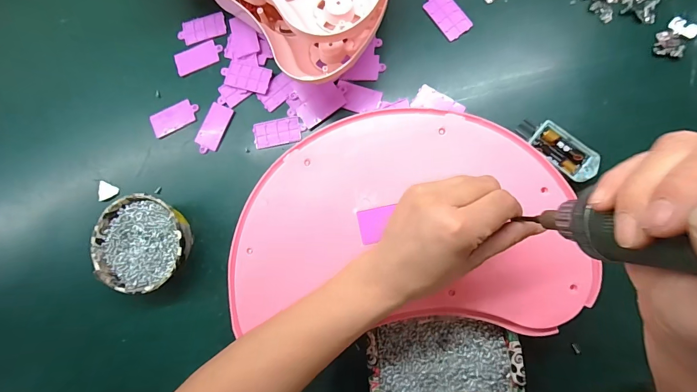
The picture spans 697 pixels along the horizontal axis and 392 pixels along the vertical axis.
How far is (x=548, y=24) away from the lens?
41.5 cm

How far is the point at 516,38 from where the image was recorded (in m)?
0.42

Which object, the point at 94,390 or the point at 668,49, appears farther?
the point at 94,390

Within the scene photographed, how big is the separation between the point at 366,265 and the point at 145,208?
0.977 ft

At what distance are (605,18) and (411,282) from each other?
405 millimetres

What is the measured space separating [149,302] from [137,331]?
0.156 feet

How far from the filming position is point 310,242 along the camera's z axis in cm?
35.2

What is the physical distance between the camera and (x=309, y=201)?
35.5 centimetres

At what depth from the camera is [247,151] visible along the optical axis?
44.7cm

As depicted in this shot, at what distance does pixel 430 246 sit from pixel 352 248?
12.2 cm

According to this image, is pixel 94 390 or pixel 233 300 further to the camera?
pixel 94 390

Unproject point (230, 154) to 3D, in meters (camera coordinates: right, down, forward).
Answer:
(-0.156, -0.054, 0.451)

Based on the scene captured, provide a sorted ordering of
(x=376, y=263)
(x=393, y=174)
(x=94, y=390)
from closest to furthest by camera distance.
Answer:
(x=376, y=263)
(x=393, y=174)
(x=94, y=390)

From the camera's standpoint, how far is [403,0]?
44.0 centimetres

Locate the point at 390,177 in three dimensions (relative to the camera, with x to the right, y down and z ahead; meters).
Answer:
(0.042, -0.019, 0.346)

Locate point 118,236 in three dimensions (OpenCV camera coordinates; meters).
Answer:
(-0.285, 0.050, 0.425)

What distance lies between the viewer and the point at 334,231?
0.35m

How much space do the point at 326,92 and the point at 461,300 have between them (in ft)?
0.94

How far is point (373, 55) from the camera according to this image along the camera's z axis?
43.6 centimetres

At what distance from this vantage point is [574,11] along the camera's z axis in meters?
0.41

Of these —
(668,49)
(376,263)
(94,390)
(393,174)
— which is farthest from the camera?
(94,390)

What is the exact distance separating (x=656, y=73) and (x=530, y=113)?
150 millimetres
